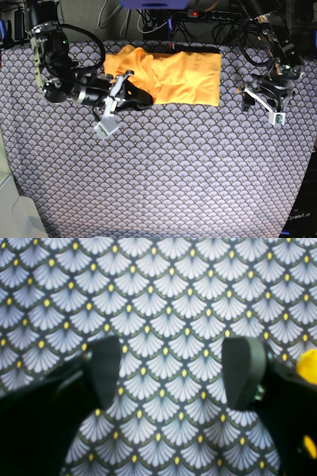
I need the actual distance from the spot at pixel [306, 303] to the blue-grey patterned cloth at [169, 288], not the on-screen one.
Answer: Approx. 13.4 cm.
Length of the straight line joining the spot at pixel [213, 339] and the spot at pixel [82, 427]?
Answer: Approx. 14.7 cm.
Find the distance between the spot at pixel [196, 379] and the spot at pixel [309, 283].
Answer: Approx. 14.7 cm.
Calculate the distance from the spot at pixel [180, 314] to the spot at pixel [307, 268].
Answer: Approx. 13.6 cm.
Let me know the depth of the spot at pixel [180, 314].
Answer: Approx. 17.2 cm.
